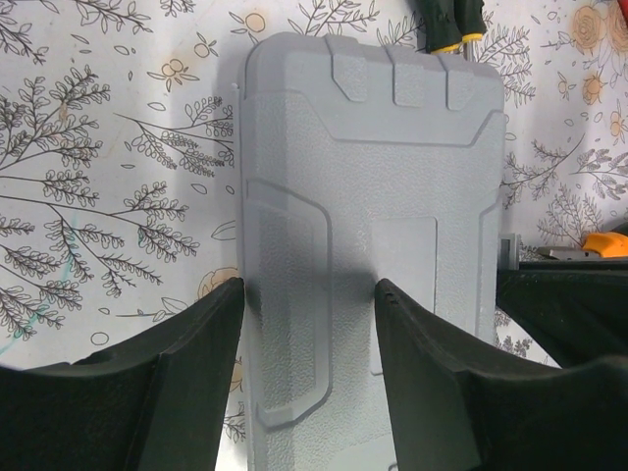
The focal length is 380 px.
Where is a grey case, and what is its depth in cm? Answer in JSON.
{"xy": [371, 146], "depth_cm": 14.1}
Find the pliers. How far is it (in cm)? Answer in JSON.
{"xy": [454, 22], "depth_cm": 19.2}
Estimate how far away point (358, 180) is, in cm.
14.0
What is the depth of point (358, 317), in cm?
14.7
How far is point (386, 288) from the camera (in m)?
0.136
